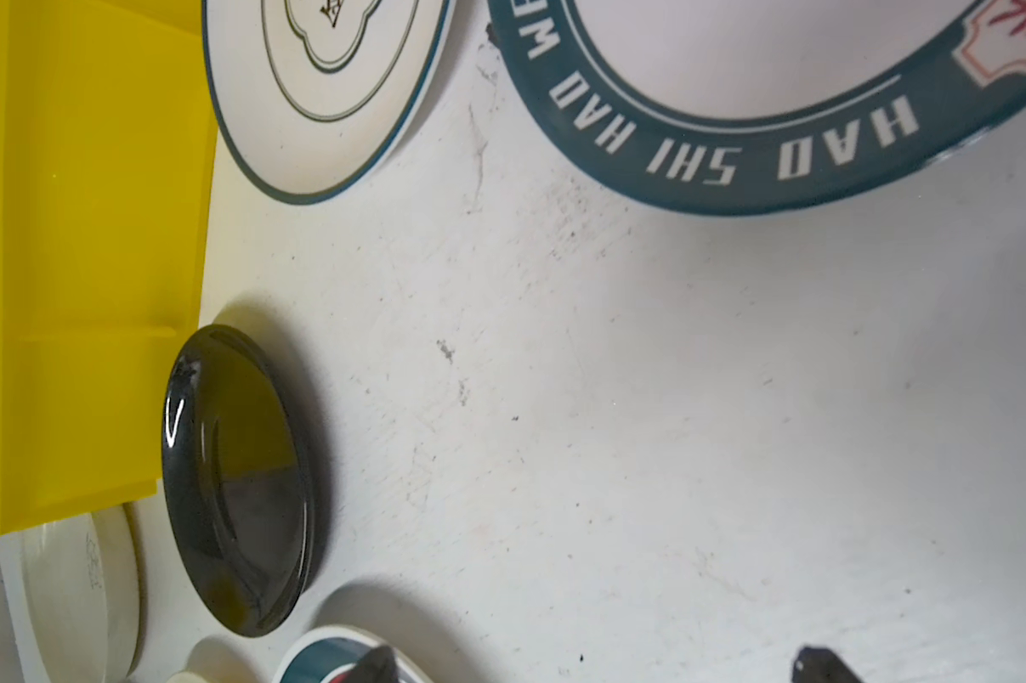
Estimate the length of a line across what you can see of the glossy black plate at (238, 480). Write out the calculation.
True size ≈ 14.7 cm
Edges: (221, 325), (256, 636)
Size in pixels = sqrt((256 - 221)^2 + (636 - 325)^2) = 313 px
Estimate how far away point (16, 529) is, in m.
0.295
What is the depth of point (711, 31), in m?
0.162
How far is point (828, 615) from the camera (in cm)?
15.3
